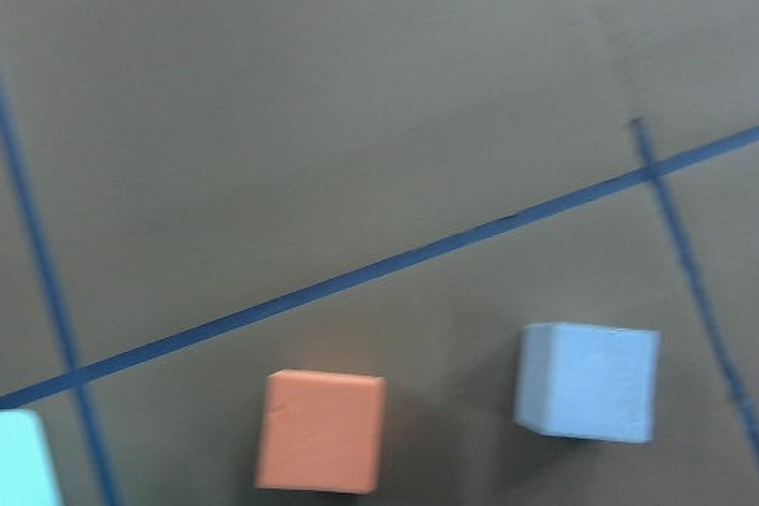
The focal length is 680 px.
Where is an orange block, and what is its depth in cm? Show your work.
Location: (320, 440)
Edge pixels: (262, 427), (380, 437)
Size in the image = √((380 − 262)² + (437 − 427)²) = 118 px
Actual size ≈ 6.6 cm
Depth = focal length × actual size / size in the image = 680 × 6.6 / 118 = 38.0 cm
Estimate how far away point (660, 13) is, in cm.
47.2
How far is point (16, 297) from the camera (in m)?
0.440
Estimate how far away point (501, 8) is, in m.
0.469
